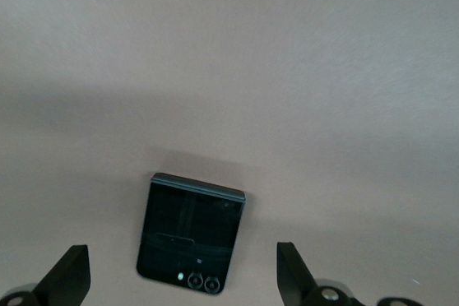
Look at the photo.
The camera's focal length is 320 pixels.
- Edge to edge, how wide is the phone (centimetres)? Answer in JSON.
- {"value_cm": 6.9}
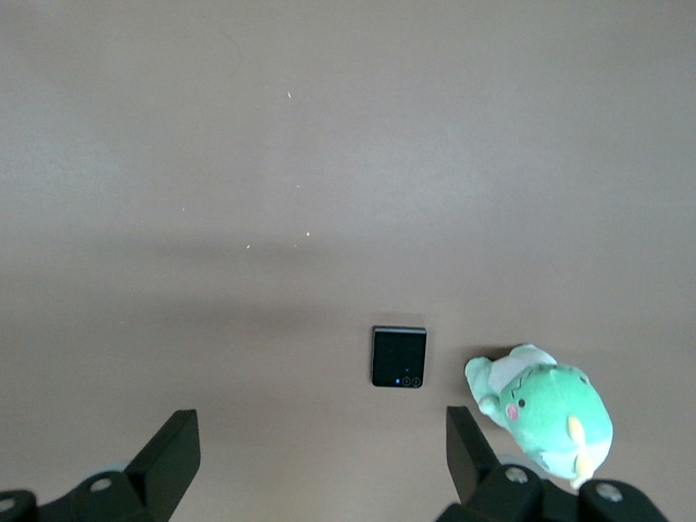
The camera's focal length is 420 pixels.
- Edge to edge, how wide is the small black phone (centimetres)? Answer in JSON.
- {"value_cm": 7.2}
